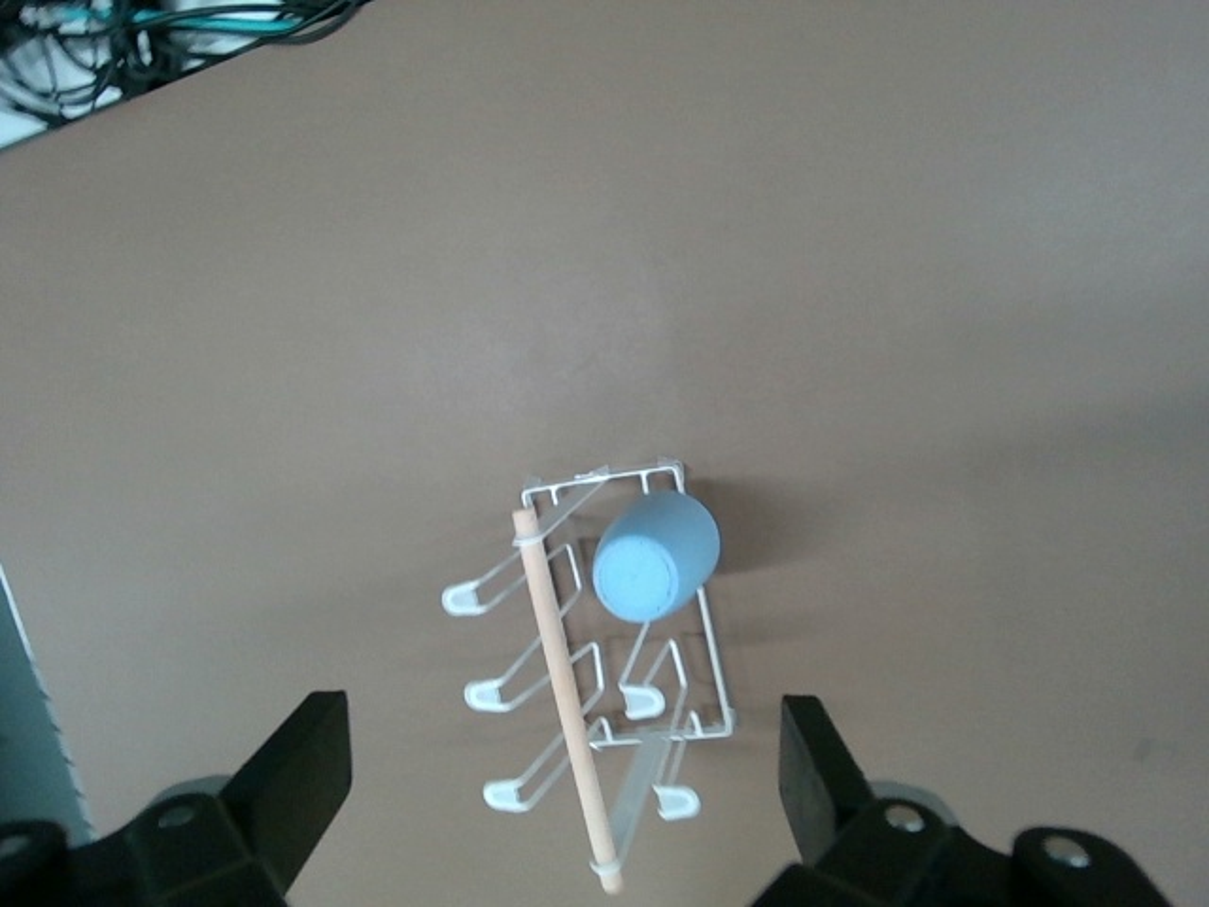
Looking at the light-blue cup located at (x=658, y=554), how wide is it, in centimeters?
6.5
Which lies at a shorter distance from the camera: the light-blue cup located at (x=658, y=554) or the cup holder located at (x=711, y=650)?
light-blue cup
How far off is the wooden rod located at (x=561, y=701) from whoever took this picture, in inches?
17.4
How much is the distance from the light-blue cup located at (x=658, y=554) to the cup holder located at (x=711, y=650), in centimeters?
20.9
